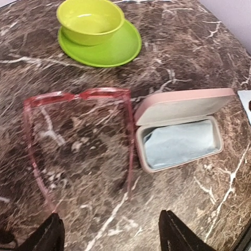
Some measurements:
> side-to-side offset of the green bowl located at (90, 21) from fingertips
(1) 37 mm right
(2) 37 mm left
2
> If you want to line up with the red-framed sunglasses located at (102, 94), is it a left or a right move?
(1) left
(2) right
1
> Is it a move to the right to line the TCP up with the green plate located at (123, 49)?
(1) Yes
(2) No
1
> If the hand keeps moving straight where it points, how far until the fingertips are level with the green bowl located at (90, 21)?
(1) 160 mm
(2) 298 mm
2
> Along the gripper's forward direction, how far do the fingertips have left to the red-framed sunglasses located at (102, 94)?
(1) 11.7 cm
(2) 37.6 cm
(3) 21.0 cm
3
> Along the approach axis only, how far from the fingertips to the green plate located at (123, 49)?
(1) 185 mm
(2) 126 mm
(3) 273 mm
3
